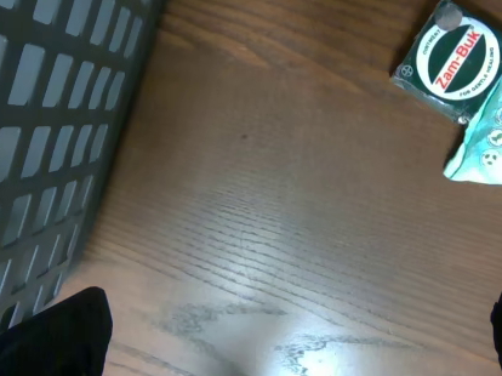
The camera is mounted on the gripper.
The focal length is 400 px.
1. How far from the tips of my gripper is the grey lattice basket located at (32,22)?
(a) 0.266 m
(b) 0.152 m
b
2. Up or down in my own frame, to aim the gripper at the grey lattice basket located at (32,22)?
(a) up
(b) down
a
